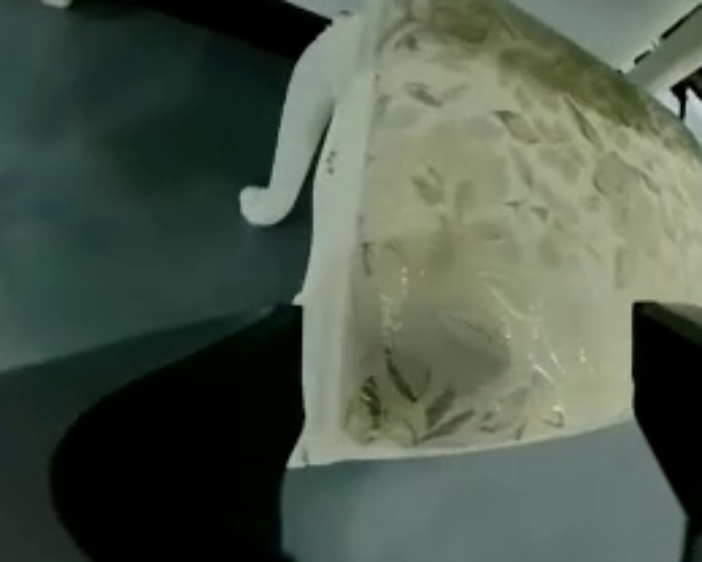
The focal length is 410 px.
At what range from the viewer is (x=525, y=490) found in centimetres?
59.4

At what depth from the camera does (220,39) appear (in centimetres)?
57.2

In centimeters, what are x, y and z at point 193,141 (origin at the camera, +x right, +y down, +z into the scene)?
(-21.9, -17.2, 53.8)

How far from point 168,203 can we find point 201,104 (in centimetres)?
15.2

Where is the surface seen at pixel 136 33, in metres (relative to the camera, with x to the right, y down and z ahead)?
(-0.335, -0.322, 0.518)

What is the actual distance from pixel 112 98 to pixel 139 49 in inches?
3.50

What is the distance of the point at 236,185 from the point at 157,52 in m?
0.229

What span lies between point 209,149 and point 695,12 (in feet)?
2.634

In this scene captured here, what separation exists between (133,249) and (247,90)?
0.906 ft

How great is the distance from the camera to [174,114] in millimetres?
531

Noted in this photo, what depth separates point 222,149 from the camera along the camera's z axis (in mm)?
552

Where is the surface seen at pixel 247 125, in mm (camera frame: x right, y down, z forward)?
(-157, -212, 572)

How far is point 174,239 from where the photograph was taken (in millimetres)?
512

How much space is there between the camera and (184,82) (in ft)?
1.779

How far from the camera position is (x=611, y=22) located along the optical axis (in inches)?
19.15

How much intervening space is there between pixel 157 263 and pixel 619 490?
80.1 centimetres

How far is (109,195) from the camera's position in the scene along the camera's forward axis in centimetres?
48.6

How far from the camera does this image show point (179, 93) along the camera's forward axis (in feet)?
1.765
